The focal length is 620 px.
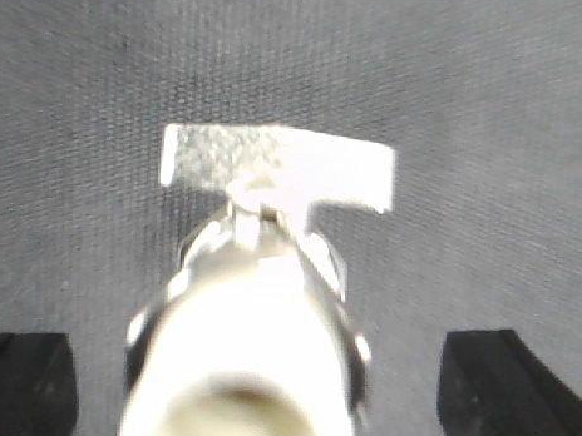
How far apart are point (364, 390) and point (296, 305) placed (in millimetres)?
68

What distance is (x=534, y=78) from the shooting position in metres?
0.182

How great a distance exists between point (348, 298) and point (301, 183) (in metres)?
0.058

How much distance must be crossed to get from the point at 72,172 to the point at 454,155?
4.44 inches

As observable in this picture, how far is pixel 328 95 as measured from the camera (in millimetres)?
180

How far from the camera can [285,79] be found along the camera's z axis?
7.06 inches

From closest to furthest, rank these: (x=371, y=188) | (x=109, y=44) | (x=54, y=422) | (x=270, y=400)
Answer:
(x=54, y=422)
(x=270, y=400)
(x=371, y=188)
(x=109, y=44)

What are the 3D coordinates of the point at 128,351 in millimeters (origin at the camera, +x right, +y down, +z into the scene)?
(-33, 27, 126)

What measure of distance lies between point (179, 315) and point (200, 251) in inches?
2.16

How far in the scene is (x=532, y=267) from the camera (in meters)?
0.191

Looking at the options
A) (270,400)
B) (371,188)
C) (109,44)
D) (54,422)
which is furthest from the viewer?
(109,44)

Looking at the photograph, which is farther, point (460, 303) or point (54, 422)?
point (460, 303)

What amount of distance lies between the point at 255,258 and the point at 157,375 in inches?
1.28

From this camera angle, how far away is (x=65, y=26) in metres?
0.174

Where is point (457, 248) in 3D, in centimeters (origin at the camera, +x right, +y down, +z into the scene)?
(4.9, 0.9, 18.9)

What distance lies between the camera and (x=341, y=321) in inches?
4.76

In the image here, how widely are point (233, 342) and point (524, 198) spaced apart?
0.394 ft

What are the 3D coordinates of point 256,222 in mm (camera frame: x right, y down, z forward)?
(-8, 1, 140)

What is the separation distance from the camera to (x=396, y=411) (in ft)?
0.645

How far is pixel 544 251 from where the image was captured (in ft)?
0.626

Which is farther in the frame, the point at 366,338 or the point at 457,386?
the point at 366,338

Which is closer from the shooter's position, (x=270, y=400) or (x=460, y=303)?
(x=270, y=400)

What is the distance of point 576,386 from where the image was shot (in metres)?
0.196
